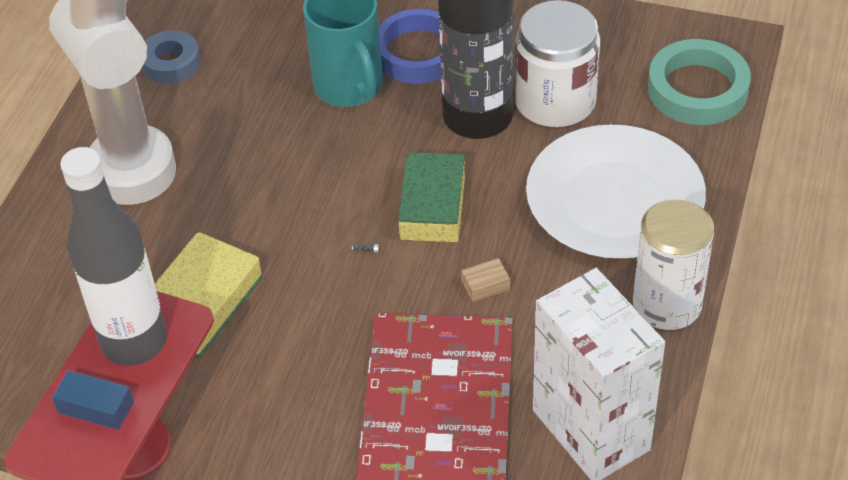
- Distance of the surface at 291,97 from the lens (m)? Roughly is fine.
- around 1.7 meters
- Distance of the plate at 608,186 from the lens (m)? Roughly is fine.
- around 1.6 meters
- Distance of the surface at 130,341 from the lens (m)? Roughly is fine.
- around 1.4 meters
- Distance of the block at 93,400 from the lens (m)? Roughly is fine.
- around 1.3 meters
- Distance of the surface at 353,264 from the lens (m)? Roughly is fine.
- around 1.6 meters
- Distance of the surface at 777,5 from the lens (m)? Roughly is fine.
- around 2.9 meters
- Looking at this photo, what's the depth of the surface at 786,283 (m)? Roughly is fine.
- around 2.5 meters
